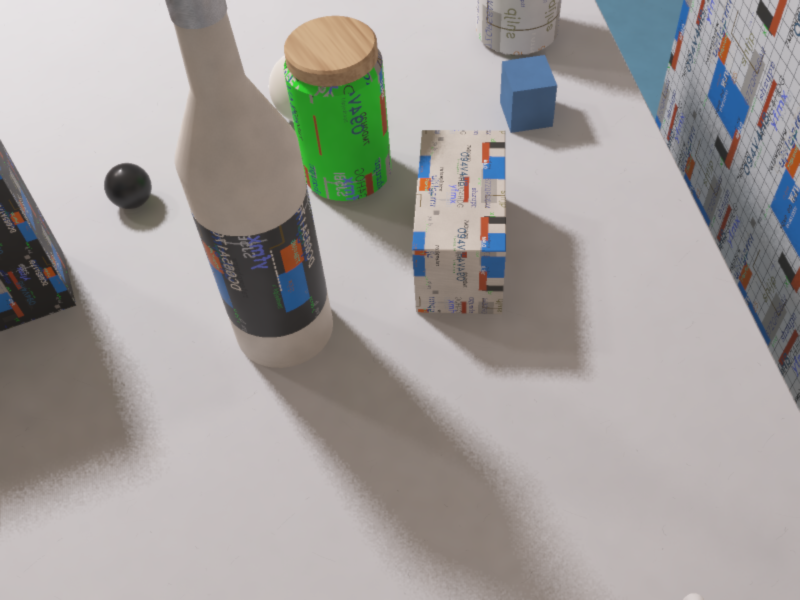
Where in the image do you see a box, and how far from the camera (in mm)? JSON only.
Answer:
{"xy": [460, 222], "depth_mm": 637}

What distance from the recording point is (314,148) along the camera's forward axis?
2.334 ft

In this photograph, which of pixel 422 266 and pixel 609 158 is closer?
pixel 422 266

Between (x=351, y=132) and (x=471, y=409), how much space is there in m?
0.24

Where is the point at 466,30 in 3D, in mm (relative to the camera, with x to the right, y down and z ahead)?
(68, -276, 897)

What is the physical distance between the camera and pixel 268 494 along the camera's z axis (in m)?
0.60

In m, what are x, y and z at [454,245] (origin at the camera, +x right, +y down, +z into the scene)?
(0.039, -0.039, 0.624)

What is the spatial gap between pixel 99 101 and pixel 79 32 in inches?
4.82

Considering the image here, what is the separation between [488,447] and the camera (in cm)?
61.1

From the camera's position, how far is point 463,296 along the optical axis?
0.66 meters

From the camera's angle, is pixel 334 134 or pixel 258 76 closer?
pixel 334 134

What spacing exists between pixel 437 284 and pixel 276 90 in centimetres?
25.8

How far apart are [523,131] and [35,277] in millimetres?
435

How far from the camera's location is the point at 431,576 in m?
0.56

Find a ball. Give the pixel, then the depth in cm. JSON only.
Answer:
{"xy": [127, 185], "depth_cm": 73.8}

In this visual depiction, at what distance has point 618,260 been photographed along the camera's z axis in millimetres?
705

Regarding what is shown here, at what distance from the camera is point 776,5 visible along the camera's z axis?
1075 mm

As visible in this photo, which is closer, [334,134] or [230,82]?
[230,82]

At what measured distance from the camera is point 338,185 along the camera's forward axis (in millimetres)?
738
